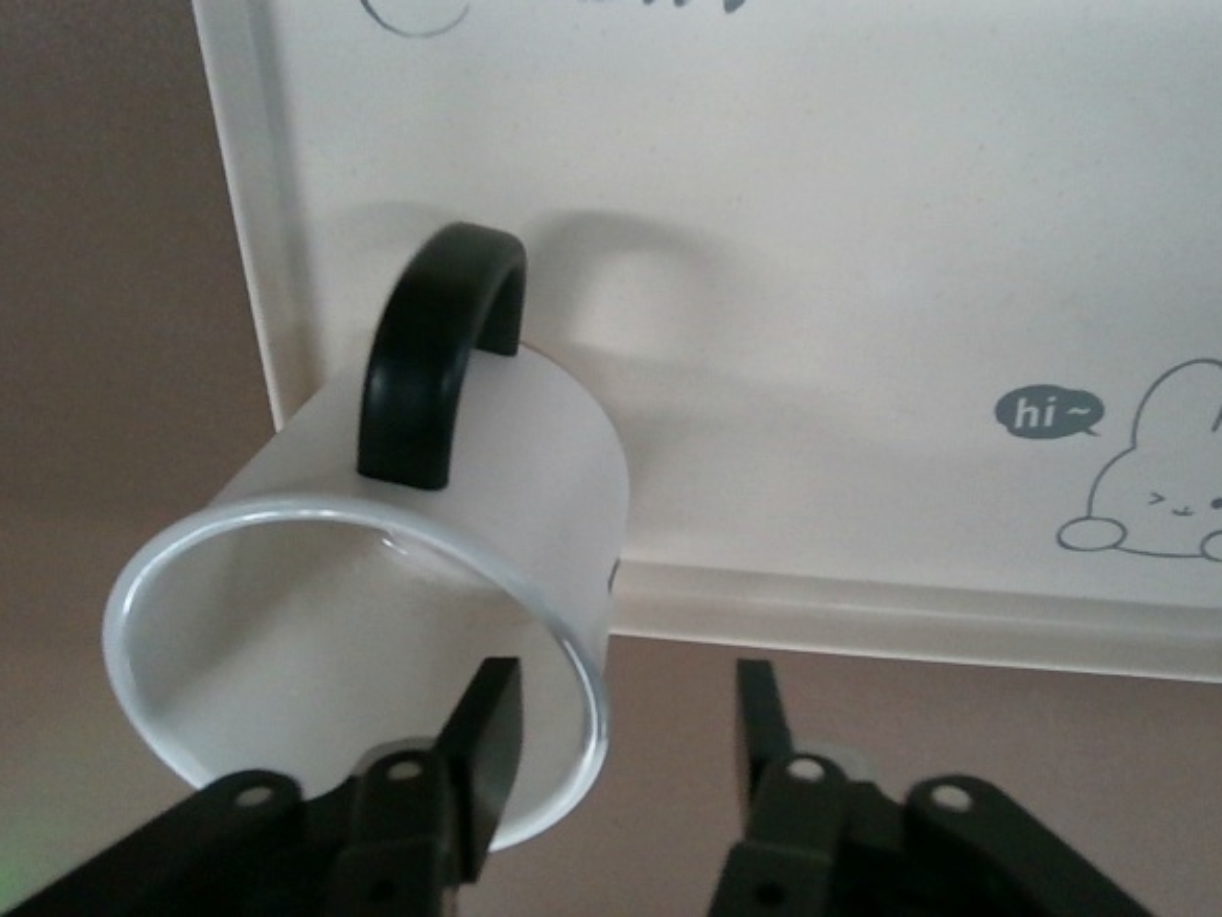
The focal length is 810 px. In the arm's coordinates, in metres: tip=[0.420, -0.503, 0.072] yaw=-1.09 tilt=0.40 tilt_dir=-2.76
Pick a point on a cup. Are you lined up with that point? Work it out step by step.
Cup: pixel (308, 623)
Spot straight below the gripper: (649, 516)
Error right in the image ≈ -0.079 m
Error up in the image ≈ 0.000 m
Image right, in the arm's axes = (cos(yaw), sin(yaw)) = (cos(-1.09), sin(-1.09)) = (0.462, -0.887)
Image up, in the arm's axes = (-sin(yaw), cos(yaw)) = (0.887, 0.462)
Move = error right * image right + error up * image up = -0.079 * (0.462, -0.887) + 0.000 * (0.887, 0.462) = (-0.036, 0.070) m
New position = tip + move = (0.420, -0.503) + (-0.036, 0.070) = (0.384, -0.433) m
Distance to move = sqrt((-0.036)^2 + 0.070^2) = 0.079 m
Lined up (within 0.02 m)? 0.079 >= 0.02, so no
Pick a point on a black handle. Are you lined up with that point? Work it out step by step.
Black handle: pixel (456, 299)
Spot straight below the gripper: (649, 516)
Error right in the image ≈ -0.026 m
Error up in the image ≈ 0.087 m
Image right, in the arm's axes = (cos(yaw), sin(yaw)) = (cos(-1.09), sin(-1.09)) = (0.462, -0.887)
Image up, in the arm's axes = (-sin(yaw), cos(yaw)) = (0.887, 0.462)
Move = error right * image right + error up * image up = -0.026 * (0.462, -0.887) + 0.087 * (0.887, 0.462) = (0.065, 0.063) m
New position = tip + move = (0.420, -0.503) + (0.065, 0.063) = (0.485, -0.440) m
Distance to move = sqrt(0.065^2 + 0.063^2) = 0.091 m
Lined up (within 0.02 m)? 0.091 >= 0.02, so no
